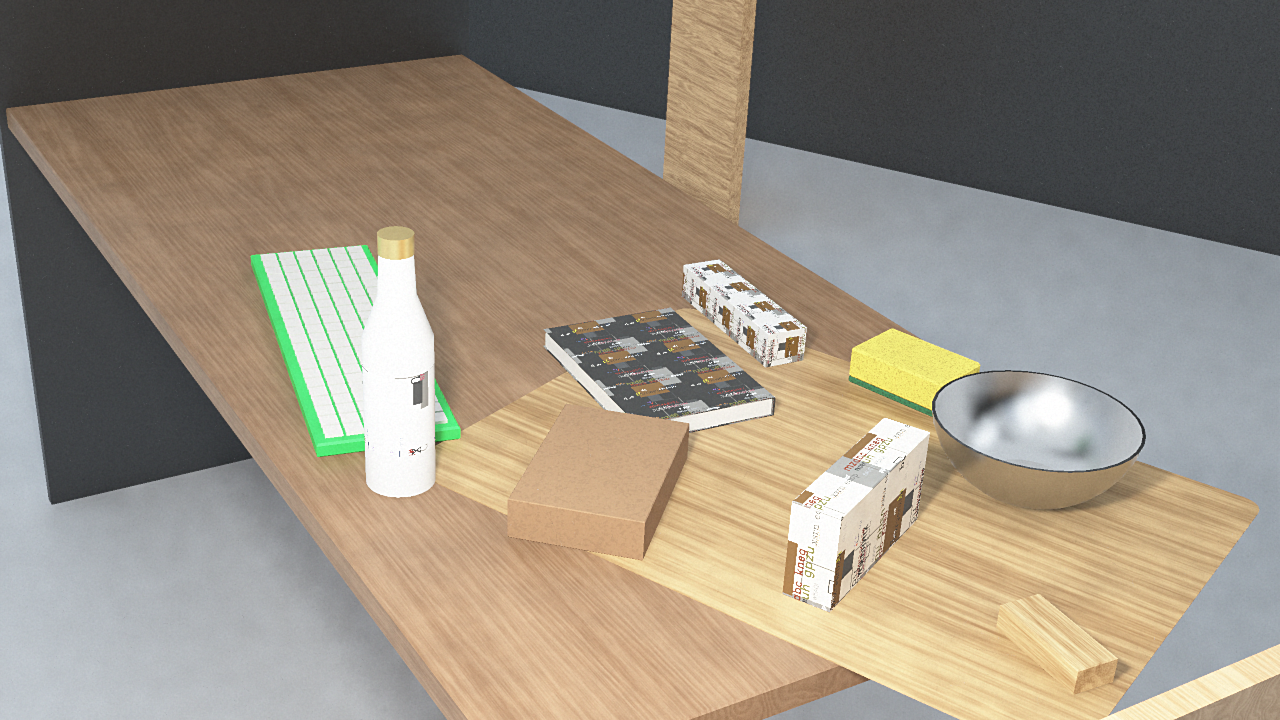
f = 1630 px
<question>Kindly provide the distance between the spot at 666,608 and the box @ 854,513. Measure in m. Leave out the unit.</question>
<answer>0.16</answer>
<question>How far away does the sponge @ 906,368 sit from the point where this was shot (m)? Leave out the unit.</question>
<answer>1.57</answer>
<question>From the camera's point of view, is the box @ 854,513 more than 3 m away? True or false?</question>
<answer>False.</answer>
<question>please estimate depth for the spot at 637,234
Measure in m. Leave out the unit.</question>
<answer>1.94</answer>
